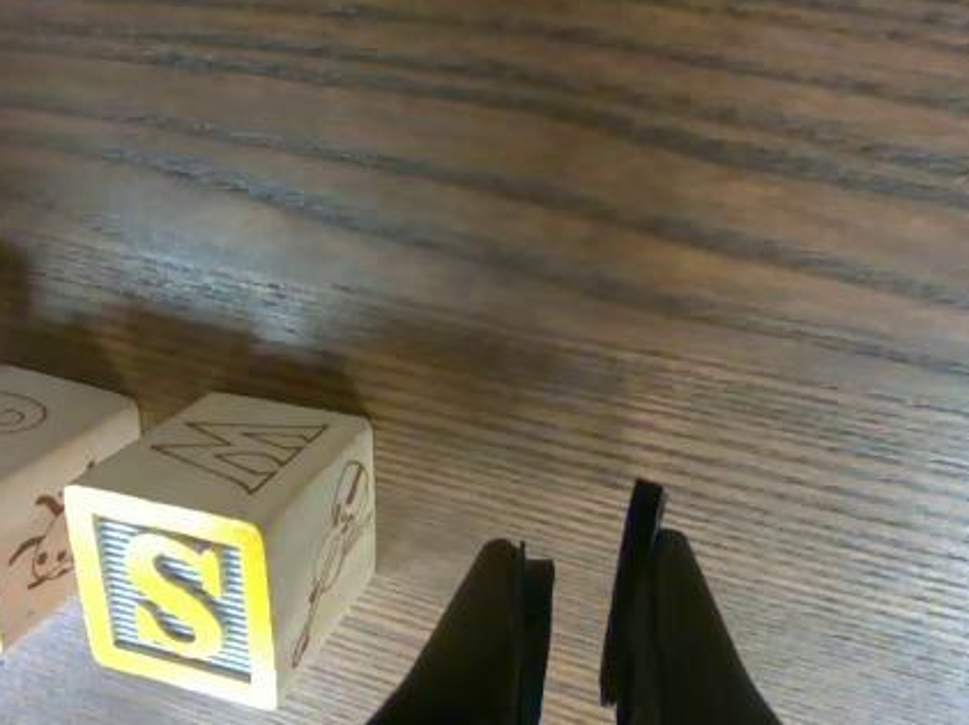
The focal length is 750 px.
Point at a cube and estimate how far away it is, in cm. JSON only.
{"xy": [224, 514], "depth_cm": 9.2}
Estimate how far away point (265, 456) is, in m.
0.106
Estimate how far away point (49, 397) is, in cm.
12.7
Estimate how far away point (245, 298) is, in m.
0.120
